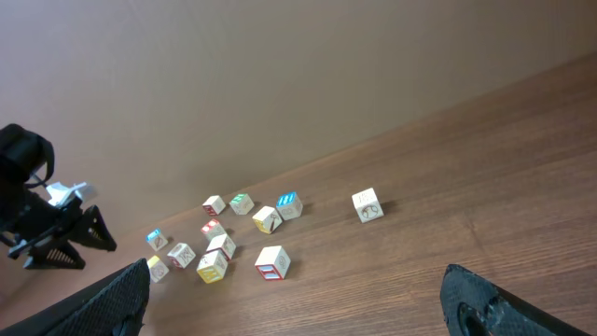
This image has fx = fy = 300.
A scan reads the image's pixels row by row starting from the bottom. Which does it reach first, the blue-faced cube at x=289, y=205 or the cream cube at x=272, y=264? Format: JSON -> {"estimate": "the cream cube"}
From the camera's view, to sweep the yellow-faced cube at x=212, y=266 away from the gripper, do you sweep to the left? Format: JSON -> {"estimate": "yes"}
If objects were handed over in order from the top of the image to the bottom, which of the yellow-faced cube at x=212, y=266 or the blue-faced cube at x=289, y=205 would be handed over last? Format: JSON -> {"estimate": "the yellow-faced cube"}
